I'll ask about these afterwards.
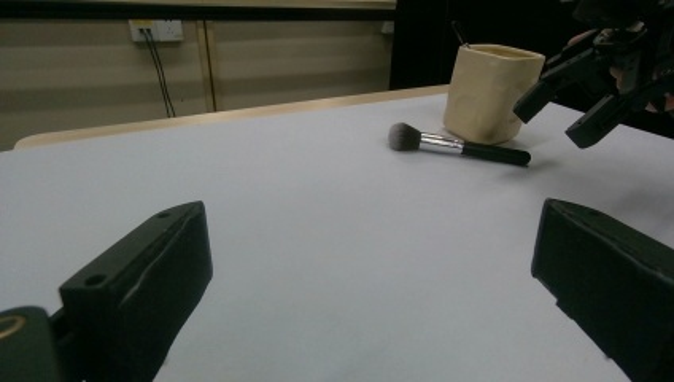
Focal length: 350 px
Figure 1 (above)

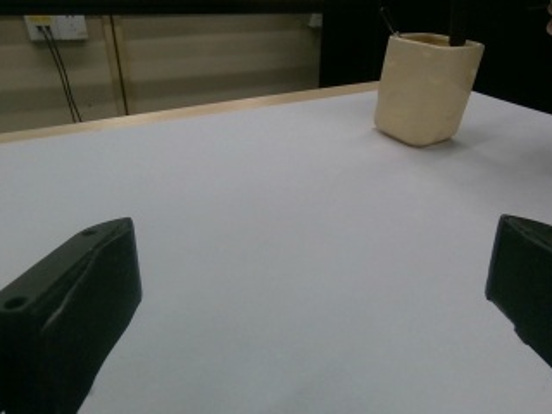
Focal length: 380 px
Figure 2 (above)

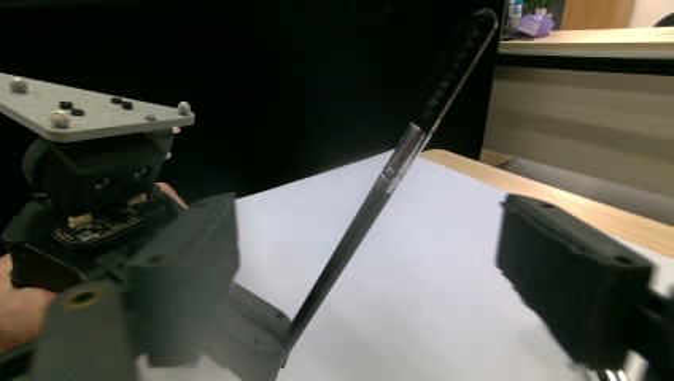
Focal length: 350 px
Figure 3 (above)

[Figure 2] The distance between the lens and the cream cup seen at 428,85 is 0.39 m.
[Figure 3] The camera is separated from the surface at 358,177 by 0.55 m.
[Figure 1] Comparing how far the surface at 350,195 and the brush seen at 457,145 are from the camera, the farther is the brush seen at 457,145.
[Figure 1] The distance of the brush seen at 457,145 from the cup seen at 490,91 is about 0.07 m.
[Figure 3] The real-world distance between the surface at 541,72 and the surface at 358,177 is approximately 1.26 m.
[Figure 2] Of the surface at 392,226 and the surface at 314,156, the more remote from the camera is the surface at 314,156.
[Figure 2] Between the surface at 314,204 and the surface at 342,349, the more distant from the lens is the surface at 314,204.
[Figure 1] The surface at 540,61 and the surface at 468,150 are 0.13 m apart.
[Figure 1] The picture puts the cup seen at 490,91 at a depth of 0.40 m.
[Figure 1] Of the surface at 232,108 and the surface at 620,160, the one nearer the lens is the surface at 620,160.
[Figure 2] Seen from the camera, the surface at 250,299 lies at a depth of 0.22 m.
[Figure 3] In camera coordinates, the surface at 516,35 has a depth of 1.63 m.
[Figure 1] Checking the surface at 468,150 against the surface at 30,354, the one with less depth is the surface at 30,354.
